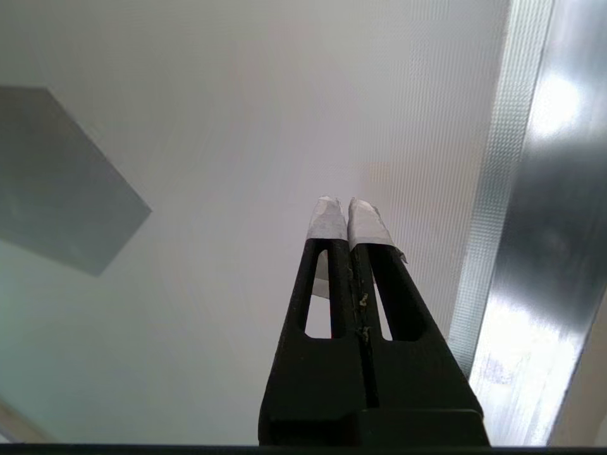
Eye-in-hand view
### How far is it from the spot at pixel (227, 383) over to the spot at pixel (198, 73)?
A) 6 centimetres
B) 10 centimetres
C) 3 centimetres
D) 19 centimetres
D) 19 centimetres

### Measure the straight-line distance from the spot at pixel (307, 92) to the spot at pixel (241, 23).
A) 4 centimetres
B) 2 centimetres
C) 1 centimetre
A) 4 centimetres

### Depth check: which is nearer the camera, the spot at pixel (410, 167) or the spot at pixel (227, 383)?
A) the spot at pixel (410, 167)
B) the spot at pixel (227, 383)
A) the spot at pixel (410, 167)

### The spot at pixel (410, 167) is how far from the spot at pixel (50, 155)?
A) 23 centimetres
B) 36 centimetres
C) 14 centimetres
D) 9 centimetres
A) 23 centimetres

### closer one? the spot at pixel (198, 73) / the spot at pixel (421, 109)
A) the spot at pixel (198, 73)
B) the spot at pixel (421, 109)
B) the spot at pixel (421, 109)

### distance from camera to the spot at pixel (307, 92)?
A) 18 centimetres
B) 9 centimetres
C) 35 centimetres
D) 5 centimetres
A) 18 centimetres

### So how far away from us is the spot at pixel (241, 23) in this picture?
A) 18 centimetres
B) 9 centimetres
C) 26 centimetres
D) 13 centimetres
A) 18 centimetres

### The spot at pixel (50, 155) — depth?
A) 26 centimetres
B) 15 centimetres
A) 26 centimetres

